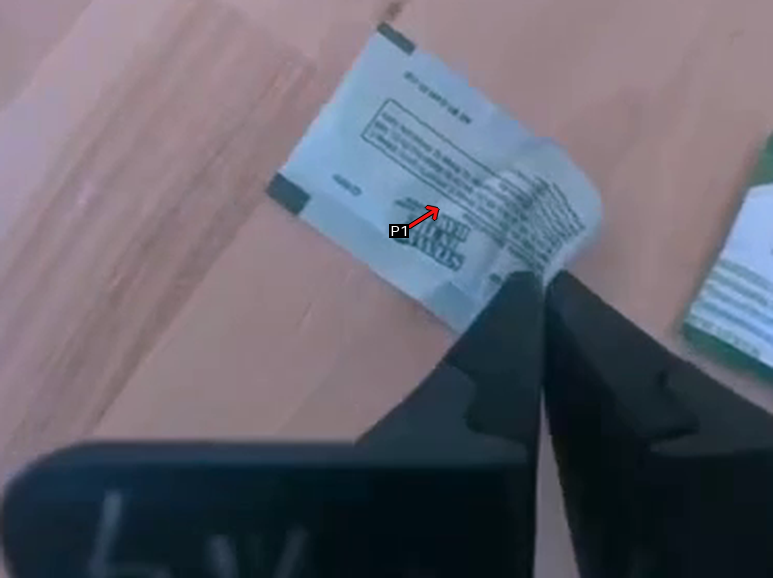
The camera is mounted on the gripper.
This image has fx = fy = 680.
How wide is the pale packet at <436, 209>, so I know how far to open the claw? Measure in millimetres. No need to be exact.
46 mm
